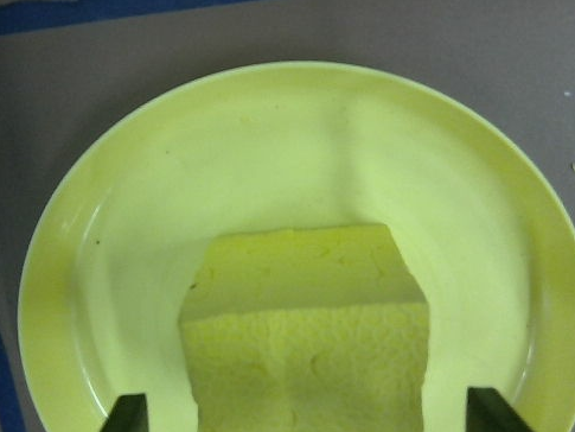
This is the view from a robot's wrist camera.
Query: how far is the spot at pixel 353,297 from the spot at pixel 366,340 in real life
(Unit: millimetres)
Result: 11
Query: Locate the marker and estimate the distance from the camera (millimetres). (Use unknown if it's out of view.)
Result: unknown
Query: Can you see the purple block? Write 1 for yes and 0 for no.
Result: 0
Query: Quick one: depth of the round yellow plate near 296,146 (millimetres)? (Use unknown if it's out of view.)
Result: 181
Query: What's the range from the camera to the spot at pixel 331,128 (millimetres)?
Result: 183
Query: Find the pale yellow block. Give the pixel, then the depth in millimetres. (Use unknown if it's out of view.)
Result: 308,396, 145 mm
